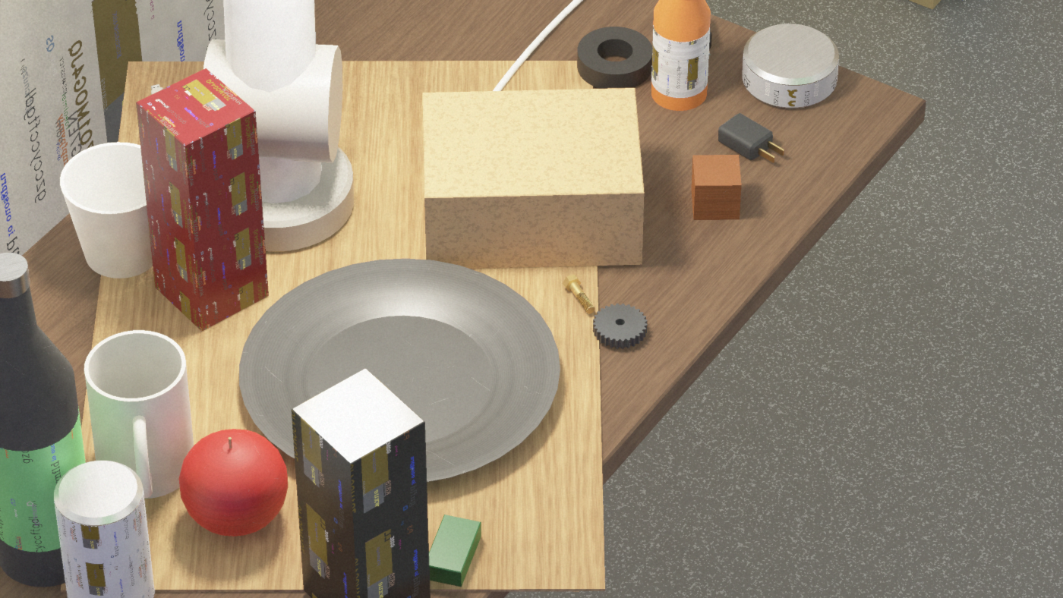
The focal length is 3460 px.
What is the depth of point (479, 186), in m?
2.868
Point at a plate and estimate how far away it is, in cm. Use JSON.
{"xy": [416, 348], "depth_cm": 284.0}
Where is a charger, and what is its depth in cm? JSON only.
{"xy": [748, 138], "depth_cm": 301.3}
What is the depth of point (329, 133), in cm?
286.4
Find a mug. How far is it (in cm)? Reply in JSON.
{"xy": [140, 407], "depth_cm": 265.3}
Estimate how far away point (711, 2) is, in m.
4.214
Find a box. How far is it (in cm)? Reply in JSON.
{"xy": [203, 198], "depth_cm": 276.9}
